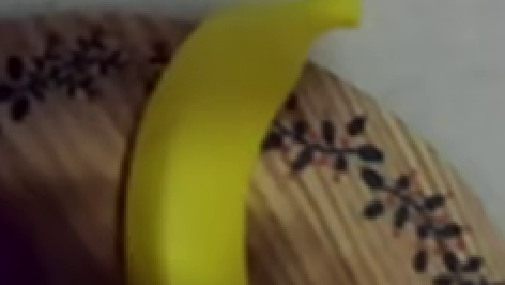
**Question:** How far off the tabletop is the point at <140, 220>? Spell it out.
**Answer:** One inch

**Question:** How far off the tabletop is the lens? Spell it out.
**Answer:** Nine inches

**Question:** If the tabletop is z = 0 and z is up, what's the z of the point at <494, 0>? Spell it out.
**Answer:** Zero inches

